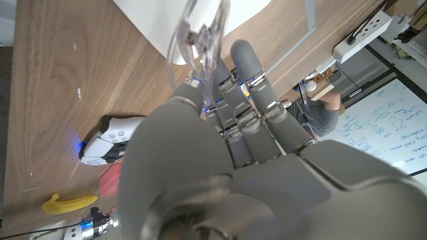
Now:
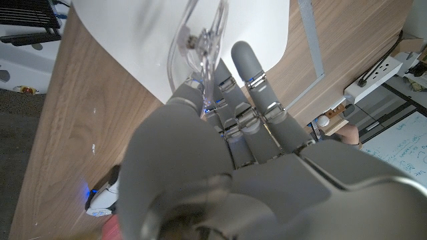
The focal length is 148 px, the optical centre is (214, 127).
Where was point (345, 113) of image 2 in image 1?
[332, 78]
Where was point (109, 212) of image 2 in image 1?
[104, 161]
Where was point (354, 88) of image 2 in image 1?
[343, 46]
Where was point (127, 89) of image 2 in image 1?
[108, 21]
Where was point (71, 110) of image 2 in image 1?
[48, 42]
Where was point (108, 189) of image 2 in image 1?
[100, 136]
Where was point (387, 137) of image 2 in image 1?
[366, 103]
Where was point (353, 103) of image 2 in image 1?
[341, 63]
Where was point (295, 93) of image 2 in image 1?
[285, 47]
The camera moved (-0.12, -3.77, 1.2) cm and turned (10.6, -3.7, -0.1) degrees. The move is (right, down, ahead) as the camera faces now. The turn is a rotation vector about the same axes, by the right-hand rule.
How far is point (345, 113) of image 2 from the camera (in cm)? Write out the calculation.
In image 1: (332, 78)
Lens distortion: small
With the camera's turn undone = (332, 78) rotated by (-10.6, 3.7, 0.1) degrees = (343, 105)
Parallax in y = 105 - 113 = -8 px, too small to triangulate
Depth by eye ~ 119.8 cm
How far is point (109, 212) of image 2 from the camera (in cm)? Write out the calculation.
In image 1: (104, 161)
Lens distortion: small, but non-square pixels can throw off triangulation
Depth by eye ~ 33.2 cm
